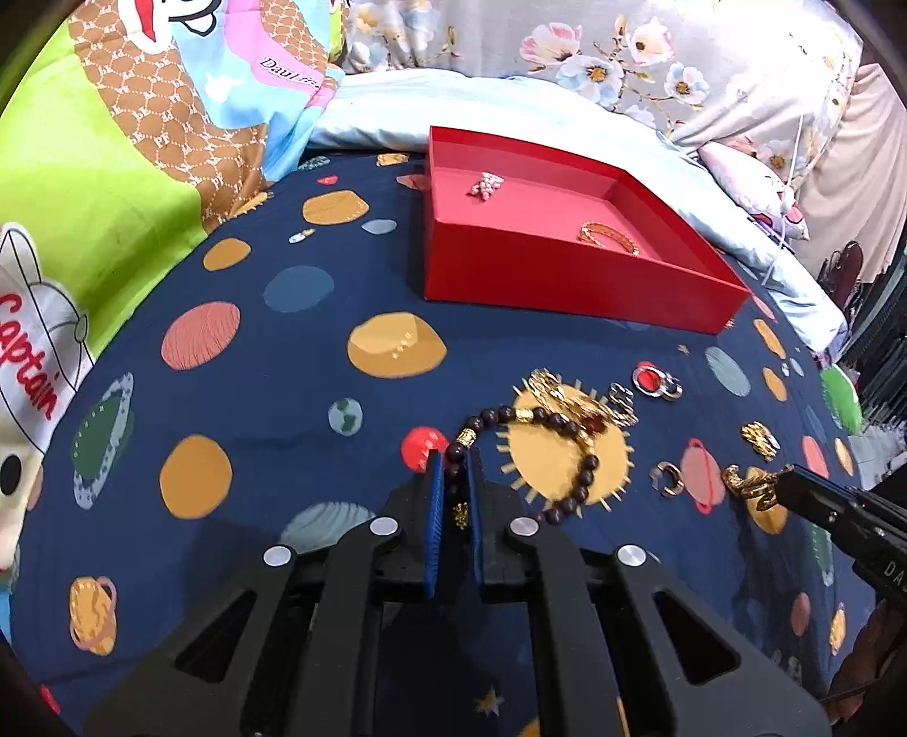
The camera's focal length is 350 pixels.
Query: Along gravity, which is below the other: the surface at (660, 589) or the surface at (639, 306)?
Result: the surface at (639, 306)
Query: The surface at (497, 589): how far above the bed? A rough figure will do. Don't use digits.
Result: two inches
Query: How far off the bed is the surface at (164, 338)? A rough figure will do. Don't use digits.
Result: zero inches
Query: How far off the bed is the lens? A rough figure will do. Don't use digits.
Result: five inches
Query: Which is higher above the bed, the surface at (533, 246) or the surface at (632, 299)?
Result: the surface at (533, 246)
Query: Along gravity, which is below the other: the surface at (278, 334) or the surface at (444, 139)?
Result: the surface at (278, 334)
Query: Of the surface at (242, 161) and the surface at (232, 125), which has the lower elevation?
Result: the surface at (242, 161)
